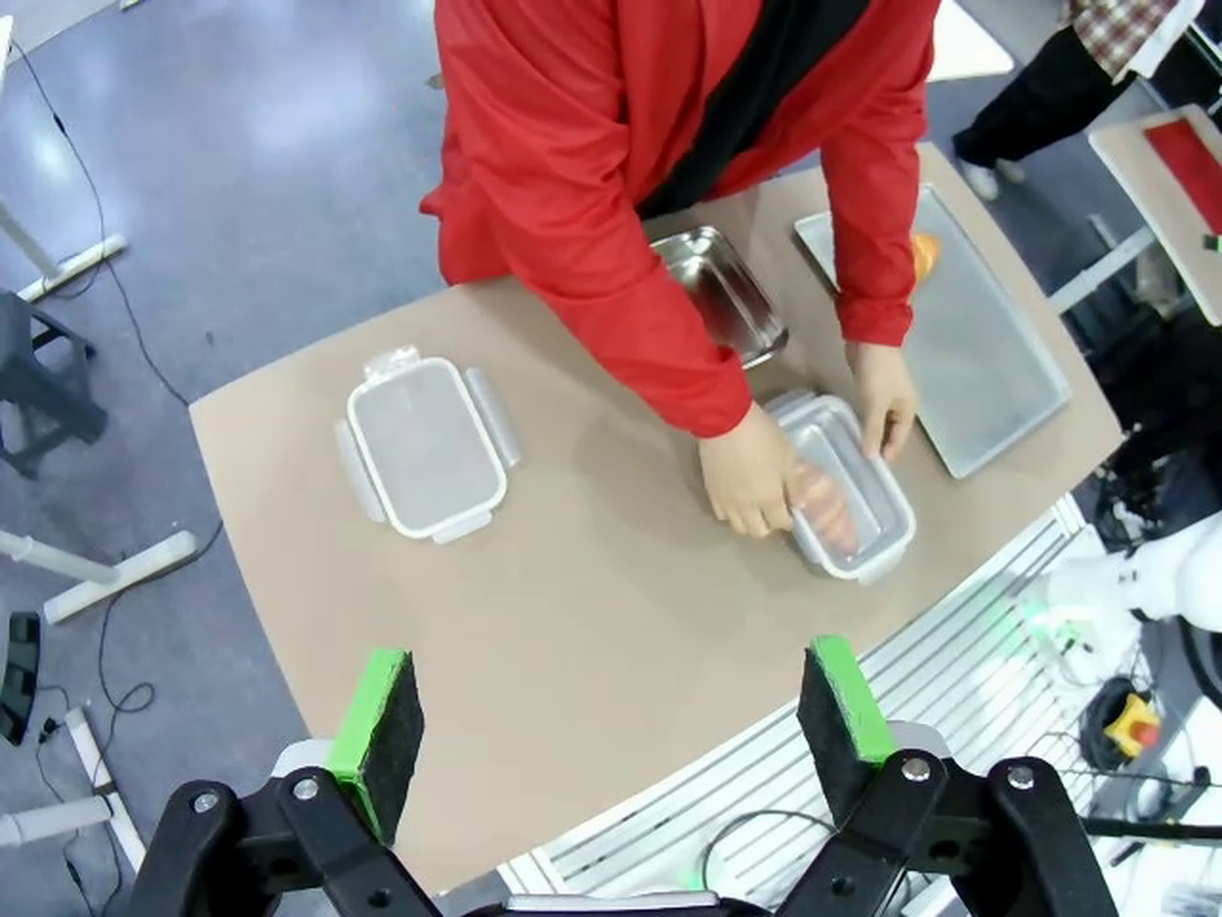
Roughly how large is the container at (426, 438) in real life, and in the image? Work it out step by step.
True size ≈ 18.3 cm
Edges: (391, 525), (460, 374)
Size in pixels = √((460 - 391)² + (525 - 374)²) = 166 px
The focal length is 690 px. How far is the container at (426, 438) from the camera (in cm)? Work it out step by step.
Depth = focal length × true size / size in pixels = 690 × 18.3 / 166 = 76.1 cm
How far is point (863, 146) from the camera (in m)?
0.64
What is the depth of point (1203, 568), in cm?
64.2
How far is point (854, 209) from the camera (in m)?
0.68
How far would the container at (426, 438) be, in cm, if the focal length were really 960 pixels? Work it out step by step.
Depth = focal length × true size / size in pixels = 960 × 18.3 / 166 = 105.8 cm
